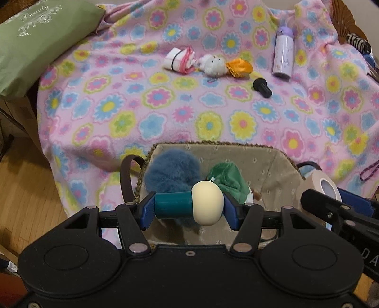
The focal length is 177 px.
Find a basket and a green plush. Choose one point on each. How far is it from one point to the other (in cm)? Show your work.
Basket: at (281, 165), depth ≈ 27.7 cm
Green plush: at (227, 178), depth ≈ 25.9 cm
Difference in the image plane ≈ 10.4 cm
Depth difference = 27.7 - 25.9 = 1.8 cm
Distance = √(difference in the image plane² + depth difference²) = √(10.4² + 1.8²) = 10.6 cm
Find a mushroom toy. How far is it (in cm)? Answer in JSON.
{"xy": [189, 206], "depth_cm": 12.9}
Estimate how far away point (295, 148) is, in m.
0.30
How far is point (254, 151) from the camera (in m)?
0.29
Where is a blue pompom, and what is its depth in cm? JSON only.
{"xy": [171, 171], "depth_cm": 21.4}
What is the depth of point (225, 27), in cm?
44.1
